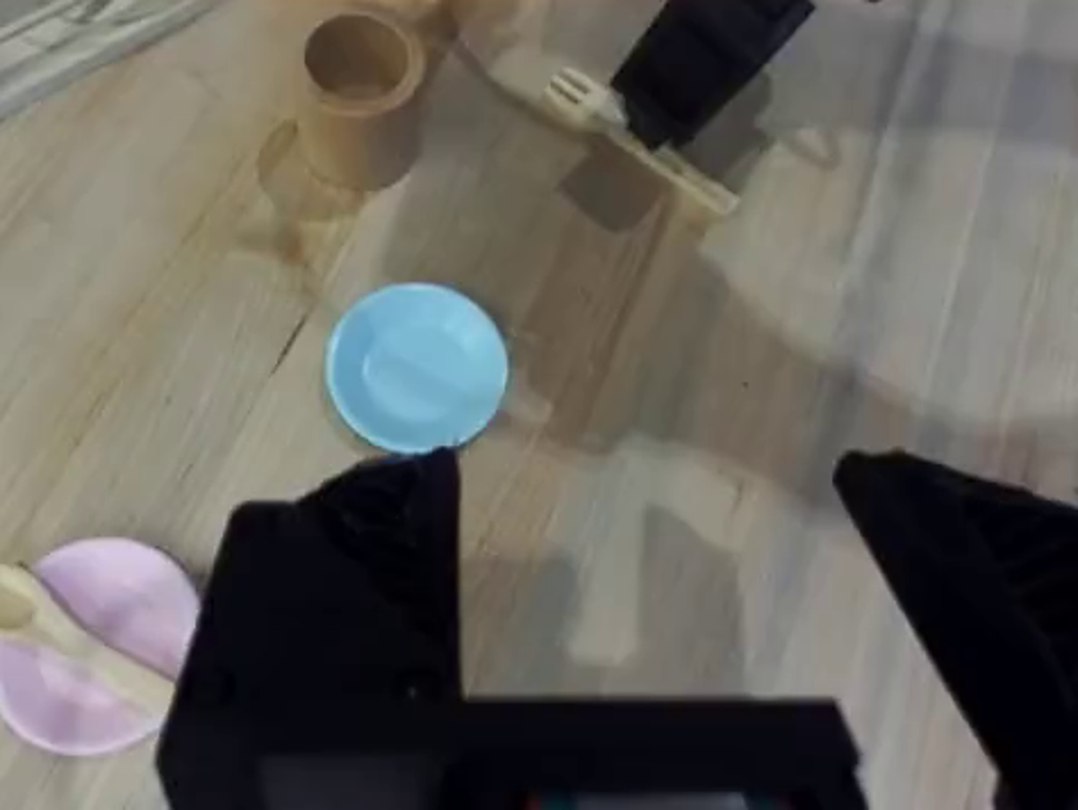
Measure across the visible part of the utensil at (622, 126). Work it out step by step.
Physical size: about 11.4 cm
Edge pixels: (549, 82), (739, 198)
Apparent size = sqrt((739 - 549)^2 + (198 - 82)^2) = 223 px
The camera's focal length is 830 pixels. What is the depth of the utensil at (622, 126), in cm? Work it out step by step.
Distance from the camera = focal length * physical size / apparent size = 830 * 11.4 / 223 = 42.4 cm
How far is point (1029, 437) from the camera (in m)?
0.394
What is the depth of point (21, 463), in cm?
34.2
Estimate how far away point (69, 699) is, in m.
0.310
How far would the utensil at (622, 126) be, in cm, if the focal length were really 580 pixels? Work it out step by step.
Distance from the camera = focal length * physical size / apparent size = 580 * 11.4 / 223 = 29.7 cm
